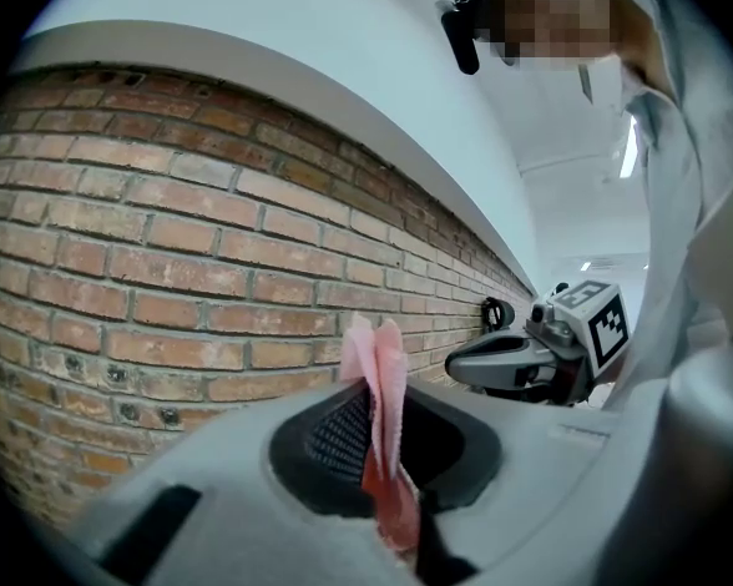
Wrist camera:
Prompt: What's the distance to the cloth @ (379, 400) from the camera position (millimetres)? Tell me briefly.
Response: From the lens, the cloth @ (379, 400) is about 97mm away.

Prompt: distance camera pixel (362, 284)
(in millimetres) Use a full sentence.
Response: As far as I can tell, pixel (362, 284) is 431mm from the camera.

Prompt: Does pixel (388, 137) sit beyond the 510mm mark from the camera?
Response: no

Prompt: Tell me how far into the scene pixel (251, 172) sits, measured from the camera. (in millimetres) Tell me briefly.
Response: In camera coordinates, pixel (251, 172) has a depth of 276mm.

